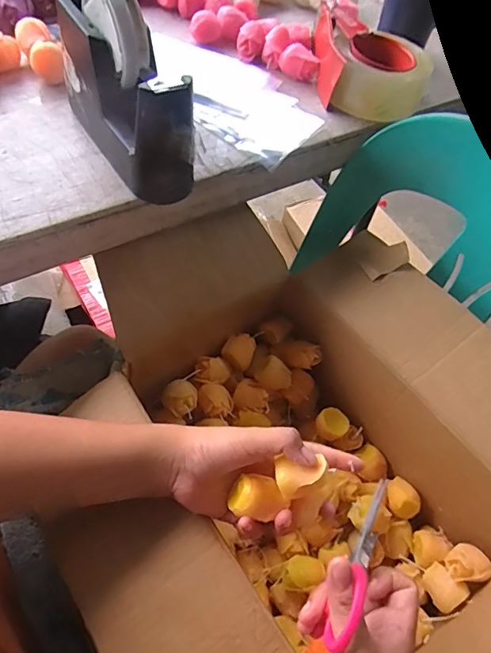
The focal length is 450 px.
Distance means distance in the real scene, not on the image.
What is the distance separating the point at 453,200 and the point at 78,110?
42.5 centimetres

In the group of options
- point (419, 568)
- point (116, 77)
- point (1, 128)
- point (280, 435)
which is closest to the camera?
point (280, 435)

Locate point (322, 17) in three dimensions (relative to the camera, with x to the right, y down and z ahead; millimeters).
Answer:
(97, -389, 571)

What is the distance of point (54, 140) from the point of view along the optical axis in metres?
0.43

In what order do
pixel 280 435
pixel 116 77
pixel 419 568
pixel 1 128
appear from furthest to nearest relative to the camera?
pixel 419 568, pixel 1 128, pixel 116 77, pixel 280 435

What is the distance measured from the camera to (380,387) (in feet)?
1.68

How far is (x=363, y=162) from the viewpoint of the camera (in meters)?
0.54

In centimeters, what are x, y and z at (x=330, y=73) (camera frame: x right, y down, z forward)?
(10.3, -30.7, 54.9)

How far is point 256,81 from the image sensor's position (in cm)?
54.3

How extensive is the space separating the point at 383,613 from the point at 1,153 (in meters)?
0.49

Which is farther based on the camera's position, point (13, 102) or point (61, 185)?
point (13, 102)

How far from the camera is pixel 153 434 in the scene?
349 mm

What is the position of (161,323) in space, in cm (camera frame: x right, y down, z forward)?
(-9.3, -0.3, 49.9)

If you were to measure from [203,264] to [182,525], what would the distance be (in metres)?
0.27

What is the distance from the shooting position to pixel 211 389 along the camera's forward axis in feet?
1.74

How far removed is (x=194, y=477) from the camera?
348 millimetres

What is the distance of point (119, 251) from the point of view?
0.44m

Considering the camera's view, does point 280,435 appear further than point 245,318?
No

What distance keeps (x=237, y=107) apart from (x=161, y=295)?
225mm

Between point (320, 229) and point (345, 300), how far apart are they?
0.12 meters

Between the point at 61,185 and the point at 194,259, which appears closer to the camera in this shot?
the point at 61,185

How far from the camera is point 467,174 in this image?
0.52m

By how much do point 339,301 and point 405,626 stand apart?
324 mm
